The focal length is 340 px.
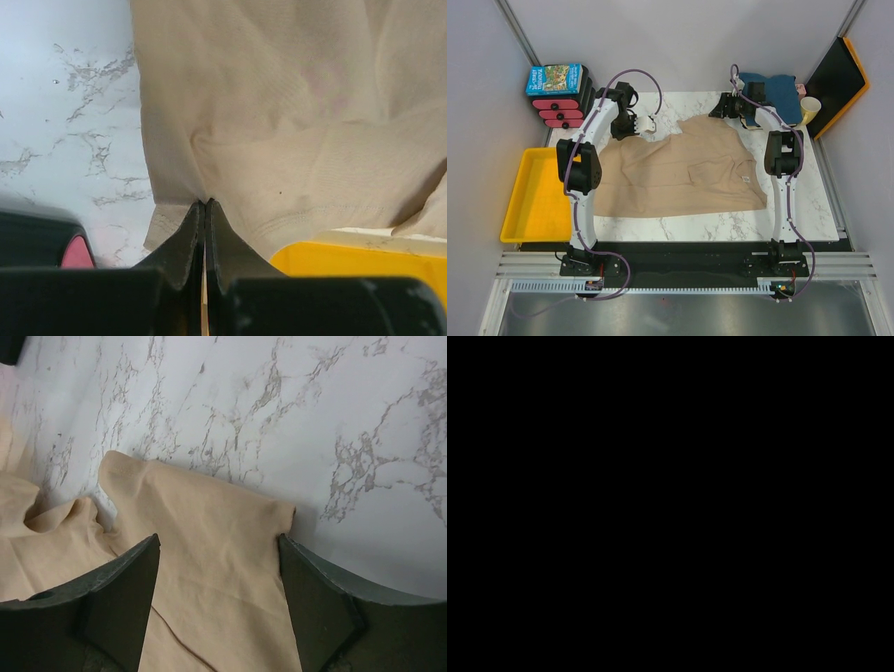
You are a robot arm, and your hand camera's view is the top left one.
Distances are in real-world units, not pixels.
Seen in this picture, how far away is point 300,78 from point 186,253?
140mm

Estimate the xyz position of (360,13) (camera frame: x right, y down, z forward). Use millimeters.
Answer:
(67, -76, 166)

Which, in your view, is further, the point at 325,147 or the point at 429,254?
the point at 429,254

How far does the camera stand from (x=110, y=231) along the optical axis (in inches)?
13.51

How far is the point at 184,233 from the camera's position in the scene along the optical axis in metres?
0.104

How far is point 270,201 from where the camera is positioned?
268 millimetres

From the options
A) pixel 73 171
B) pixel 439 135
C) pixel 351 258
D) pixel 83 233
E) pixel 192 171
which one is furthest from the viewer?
pixel 83 233

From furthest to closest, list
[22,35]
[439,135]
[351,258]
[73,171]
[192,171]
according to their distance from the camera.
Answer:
[351,258] → [73,171] → [439,135] → [22,35] → [192,171]

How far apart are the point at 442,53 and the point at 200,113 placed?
0.443 ft

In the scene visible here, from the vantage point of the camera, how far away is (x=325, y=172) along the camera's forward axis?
24.8 cm

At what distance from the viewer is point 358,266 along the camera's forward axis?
0.993 feet

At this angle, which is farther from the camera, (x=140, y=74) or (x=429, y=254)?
(x=429, y=254)

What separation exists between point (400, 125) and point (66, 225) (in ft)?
0.979

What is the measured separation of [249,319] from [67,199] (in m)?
0.314

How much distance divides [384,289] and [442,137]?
0.737ft

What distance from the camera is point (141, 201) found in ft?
0.984

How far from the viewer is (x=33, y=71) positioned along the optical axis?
21.2cm

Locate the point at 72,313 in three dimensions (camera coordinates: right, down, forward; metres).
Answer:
(-0.014, 0.014, 0.031)

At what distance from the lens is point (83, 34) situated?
0.627 ft

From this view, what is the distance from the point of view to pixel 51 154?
267 millimetres

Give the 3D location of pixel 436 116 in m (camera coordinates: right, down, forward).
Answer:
(0.129, -0.031, 0.207)

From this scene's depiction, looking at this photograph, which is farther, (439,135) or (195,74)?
(439,135)

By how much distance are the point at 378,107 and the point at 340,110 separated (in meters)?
0.021
